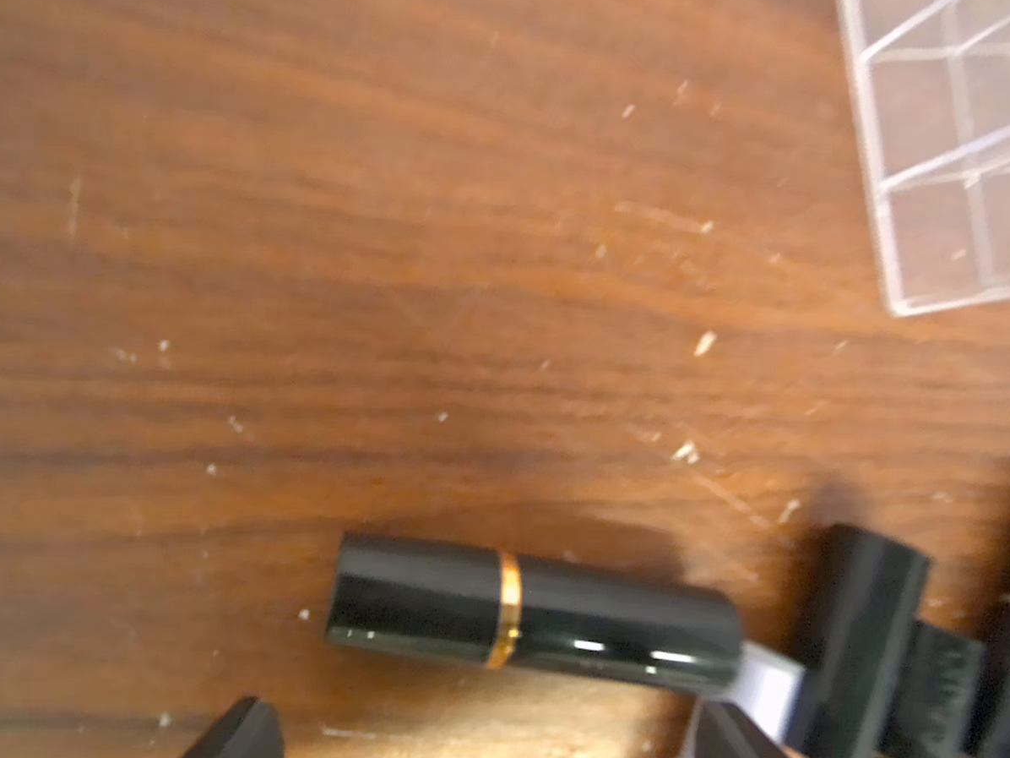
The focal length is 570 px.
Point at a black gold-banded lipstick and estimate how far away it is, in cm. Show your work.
Position in the image: (431, 601)
Edge pixels: (335, 585), (740, 647)
Size in pixels = √((740 - 335)² + (647 - 585)²) = 410 px
Real size ≈ 8.0 cm
Depth = focal length × real size / size in pixels = 570 × 8.0 / 410 = 11.1 cm
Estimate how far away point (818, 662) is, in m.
0.122
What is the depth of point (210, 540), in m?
0.109
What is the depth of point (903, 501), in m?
0.144
